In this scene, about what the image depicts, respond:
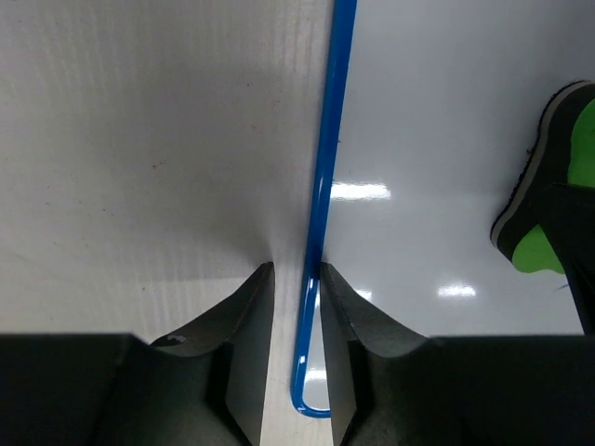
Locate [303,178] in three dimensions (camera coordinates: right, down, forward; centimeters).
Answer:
(0.1, -1.8, 13.4)

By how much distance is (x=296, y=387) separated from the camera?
0.619 feet

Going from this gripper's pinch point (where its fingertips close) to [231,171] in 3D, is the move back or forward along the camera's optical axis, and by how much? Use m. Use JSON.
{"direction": "back", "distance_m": 0.020}

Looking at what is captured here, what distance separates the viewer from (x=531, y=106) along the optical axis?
5.18 inches

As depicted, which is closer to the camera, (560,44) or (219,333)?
(219,333)

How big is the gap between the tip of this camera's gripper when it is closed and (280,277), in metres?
0.009

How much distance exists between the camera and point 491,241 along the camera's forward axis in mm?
157

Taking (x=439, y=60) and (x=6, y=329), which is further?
(x=6, y=329)

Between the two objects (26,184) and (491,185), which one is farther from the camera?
(491,185)

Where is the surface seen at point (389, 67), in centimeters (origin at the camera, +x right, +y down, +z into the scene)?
(2.9, -5.3, 11.9)

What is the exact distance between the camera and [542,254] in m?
0.14

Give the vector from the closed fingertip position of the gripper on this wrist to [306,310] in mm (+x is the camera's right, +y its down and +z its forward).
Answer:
(5, 20, 14)

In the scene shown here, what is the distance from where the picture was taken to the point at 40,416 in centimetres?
2.9

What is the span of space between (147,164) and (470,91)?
0.12 meters

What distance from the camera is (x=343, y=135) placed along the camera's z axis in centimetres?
12.8

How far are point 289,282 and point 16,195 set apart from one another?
0.10 meters

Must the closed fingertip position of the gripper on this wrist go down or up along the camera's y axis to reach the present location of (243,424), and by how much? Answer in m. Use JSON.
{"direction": "down", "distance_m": 0.022}

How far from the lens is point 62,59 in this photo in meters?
0.11

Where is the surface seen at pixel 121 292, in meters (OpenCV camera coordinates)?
(-0.073, 0.026, 0.147)

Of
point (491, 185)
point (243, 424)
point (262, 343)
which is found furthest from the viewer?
point (491, 185)

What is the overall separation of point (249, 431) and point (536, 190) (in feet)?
0.43

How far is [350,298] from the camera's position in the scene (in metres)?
0.10

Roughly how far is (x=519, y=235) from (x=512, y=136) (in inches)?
1.52

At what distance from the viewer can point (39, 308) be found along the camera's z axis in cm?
14.6

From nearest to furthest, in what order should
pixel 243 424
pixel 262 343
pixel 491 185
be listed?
pixel 243 424 → pixel 262 343 → pixel 491 185

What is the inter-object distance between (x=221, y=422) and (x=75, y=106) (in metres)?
0.10

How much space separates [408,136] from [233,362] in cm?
10.2
